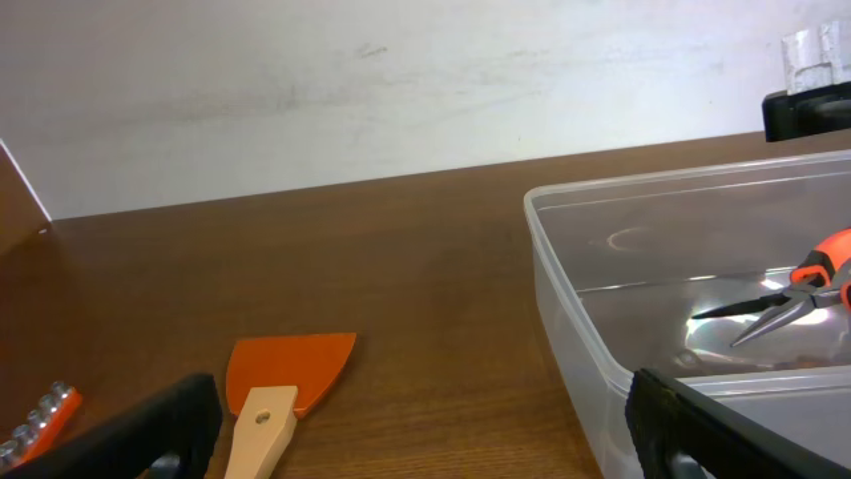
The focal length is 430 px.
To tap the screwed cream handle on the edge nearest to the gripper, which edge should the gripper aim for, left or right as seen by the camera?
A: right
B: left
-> A
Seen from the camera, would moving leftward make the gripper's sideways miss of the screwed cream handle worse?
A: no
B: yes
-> A
